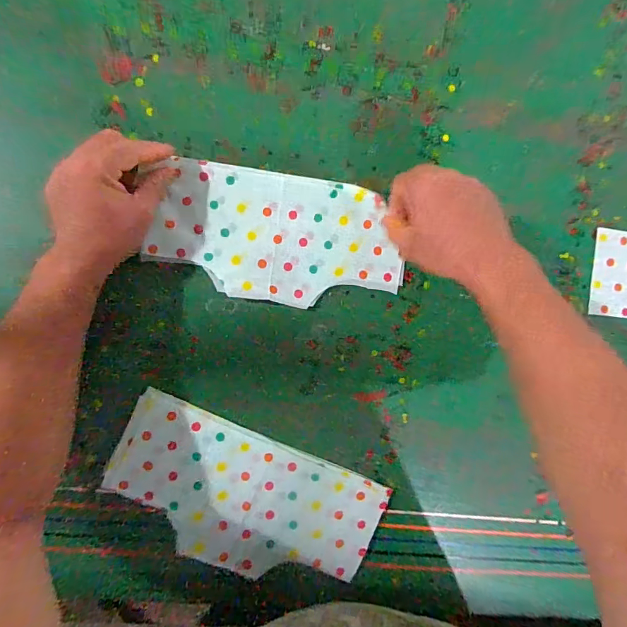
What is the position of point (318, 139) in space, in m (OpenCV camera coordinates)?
(0.006, -0.198, 0.489)

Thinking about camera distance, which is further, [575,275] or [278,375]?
[575,275]

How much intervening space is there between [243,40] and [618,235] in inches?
19.49

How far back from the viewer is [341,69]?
48.2cm

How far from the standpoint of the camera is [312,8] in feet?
1.553

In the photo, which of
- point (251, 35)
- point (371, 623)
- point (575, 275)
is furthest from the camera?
point (575, 275)

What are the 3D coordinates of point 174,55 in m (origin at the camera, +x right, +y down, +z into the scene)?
(-0.149, -0.276, 0.459)

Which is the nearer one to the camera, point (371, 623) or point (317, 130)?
point (371, 623)

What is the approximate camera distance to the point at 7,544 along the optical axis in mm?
340

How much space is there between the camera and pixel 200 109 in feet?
1.524

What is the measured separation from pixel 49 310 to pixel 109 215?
0.103 m

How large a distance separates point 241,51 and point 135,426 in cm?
42.0

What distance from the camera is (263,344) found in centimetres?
46.3

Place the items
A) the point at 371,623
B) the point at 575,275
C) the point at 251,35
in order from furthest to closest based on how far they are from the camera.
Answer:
the point at 575,275, the point at 251,35, the point at 371,623

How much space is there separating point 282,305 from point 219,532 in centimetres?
25.4

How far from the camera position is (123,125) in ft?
1.477

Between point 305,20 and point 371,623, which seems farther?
point 305,20

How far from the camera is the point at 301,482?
0.471 metres

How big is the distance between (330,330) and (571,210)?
0.332m

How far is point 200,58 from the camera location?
18.25 inches

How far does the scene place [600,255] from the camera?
1.712 feet

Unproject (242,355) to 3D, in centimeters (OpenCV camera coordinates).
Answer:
(-7.6, 4.5, 45.9)

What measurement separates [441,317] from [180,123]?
0.360m
